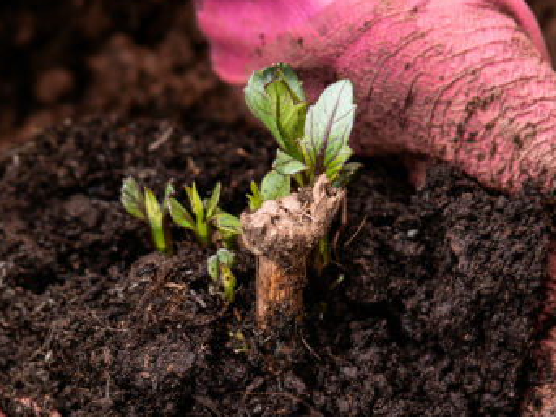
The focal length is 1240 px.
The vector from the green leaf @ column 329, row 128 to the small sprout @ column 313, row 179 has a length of 1.7 cm.
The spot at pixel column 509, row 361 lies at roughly 36.7 cm from the camera.
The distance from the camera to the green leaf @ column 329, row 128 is 35.1 cm.
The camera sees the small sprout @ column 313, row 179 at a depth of 36.1 cm.
